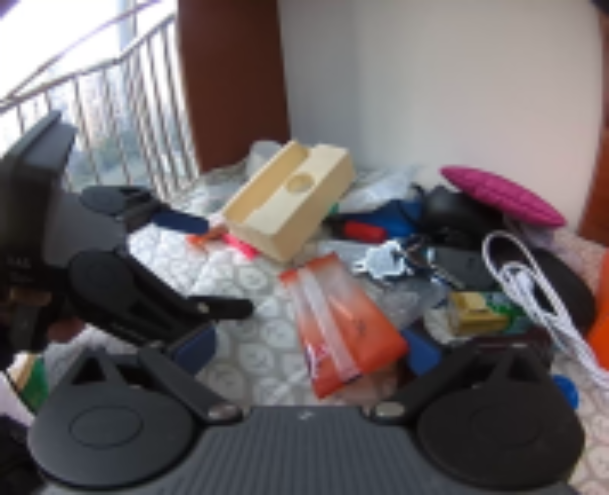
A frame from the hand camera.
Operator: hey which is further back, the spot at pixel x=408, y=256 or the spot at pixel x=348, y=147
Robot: The more distant is the spot at pixel x=348, y=147.
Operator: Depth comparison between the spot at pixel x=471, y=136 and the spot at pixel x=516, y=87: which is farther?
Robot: The spot at pixel x=471, y=136 is the farther one.
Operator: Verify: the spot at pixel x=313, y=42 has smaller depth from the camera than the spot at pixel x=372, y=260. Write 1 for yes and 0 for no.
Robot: 0
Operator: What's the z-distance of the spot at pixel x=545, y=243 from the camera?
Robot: The depth is 0.166 metres.
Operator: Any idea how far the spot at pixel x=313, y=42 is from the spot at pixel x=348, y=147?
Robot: roughly 0.193 metres
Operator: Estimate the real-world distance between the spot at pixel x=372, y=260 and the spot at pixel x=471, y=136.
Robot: Straight line: 0.247 metres.
